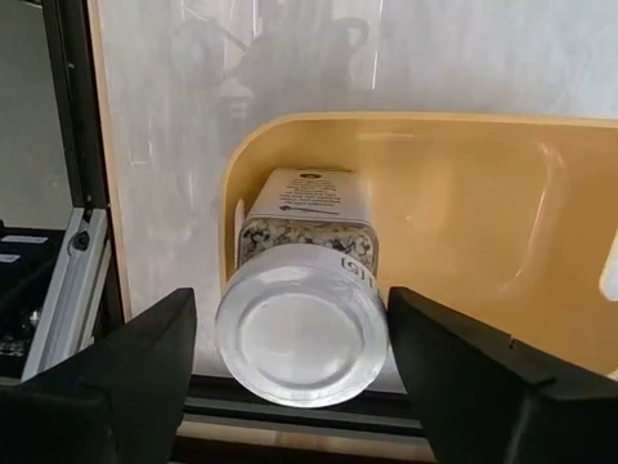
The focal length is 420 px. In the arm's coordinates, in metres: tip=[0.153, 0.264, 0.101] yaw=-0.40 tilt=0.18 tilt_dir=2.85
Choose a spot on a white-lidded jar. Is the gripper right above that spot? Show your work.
White-lidded jar: pixel (303, 303)
Spot straight below the gripper: (297, 304)
Error right in the picture ≈ 0.001 m
Error up in the picture ≈ 0.002 m
Picture right, in the arm's axes = (cos(yaw), sin(yaw)) = (cos(-0.40), sin(-0.40)) = (0.921, -0.389)
Picture up, in the arm's axes = (-sin(yaw), cos(yaw)) = (0.389, 0.921)
Move = error right * picture right + error up * picture up = 0.001 * (0.921, -0.389) + 0.002 * (0.389, 0.921) = (0.002, 0.001) m
New position = tip + move = (0.153, 0.264) + (0.002, 0.001) = (0.155, 0.265) m
Distance to move = sqrt(0.002^2 + 0.001^2) = 0.002 m
Lined up (within 0.02 m)? 0.002 < 0.02, so yes
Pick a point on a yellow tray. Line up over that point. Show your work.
Yellow tray: pixel (480, 232)
Spot straight below the gripper: (297, 304)
Error right in the picture ≈ 0.081 m
Error up in the picture ≈ -0.017 m (measured in the arm's xy plane; from this camera angle, the point appears above the landing spot)
Picture right, in the arm's axes = (cos(yaw), sin(yaw)) = (cos(-0.40), sin(-0.40)) = (0.921, -0.389)
Picture up, in the arm's axes = (-sin(yaw), cos(yaw)) = (0.389, 0.921)
Move = error right * picture right + error up * picture up = 0.081 * (0.921, -0.389) + (-0.017) * (0.389, 0.921) = (0.068, -0.047) m
New position = tip + move = (0.153, 0.264) + (0.068, -0.047) = (0.221, 0.217) m
Distance to move = sqrt(0.068^2 + (-0.047)^2) = 0.083 m
Already lined up (within 0.02 m)? 0.083 >= 0.02, so no
